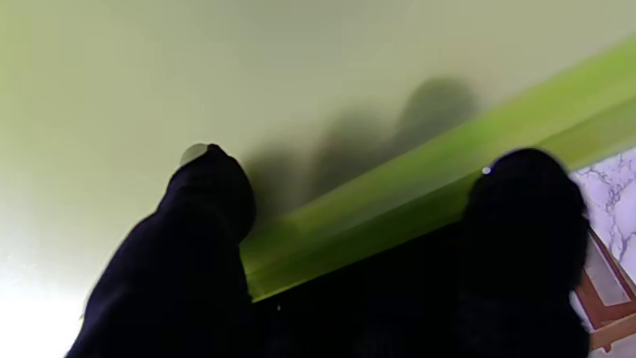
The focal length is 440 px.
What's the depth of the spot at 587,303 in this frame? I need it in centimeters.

52.8 centimeters

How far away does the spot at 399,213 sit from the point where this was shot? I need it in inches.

3.8 inches

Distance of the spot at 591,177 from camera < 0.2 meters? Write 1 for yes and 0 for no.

0

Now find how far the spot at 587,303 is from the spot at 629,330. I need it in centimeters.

4.5 centimeters

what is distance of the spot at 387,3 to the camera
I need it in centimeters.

12.1 centimeters

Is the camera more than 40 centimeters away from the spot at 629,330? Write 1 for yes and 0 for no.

1

